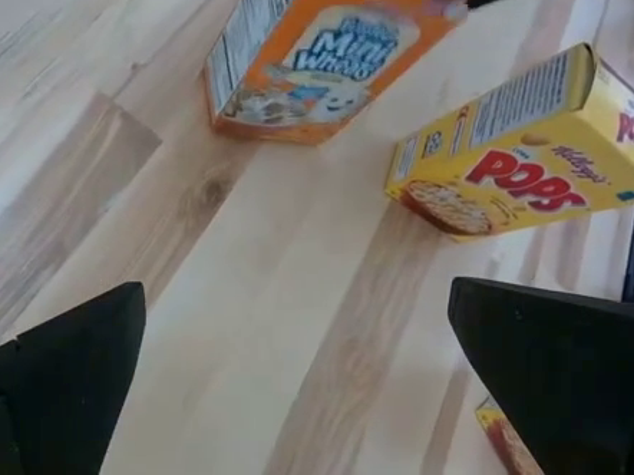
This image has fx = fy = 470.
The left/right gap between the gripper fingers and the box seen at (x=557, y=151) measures 0.130m to the right.
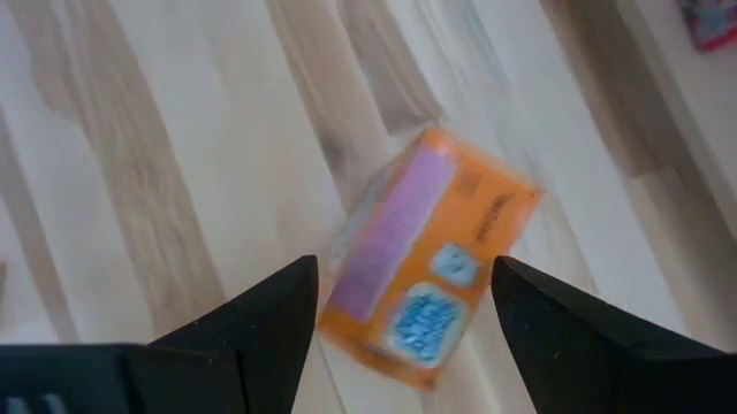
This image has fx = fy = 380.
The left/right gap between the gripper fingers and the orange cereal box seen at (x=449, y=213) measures 0.013m to the right.
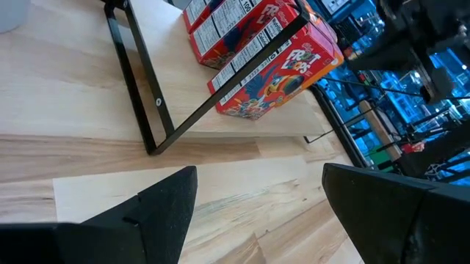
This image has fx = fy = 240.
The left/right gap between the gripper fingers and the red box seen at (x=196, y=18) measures 0.057m to the left.
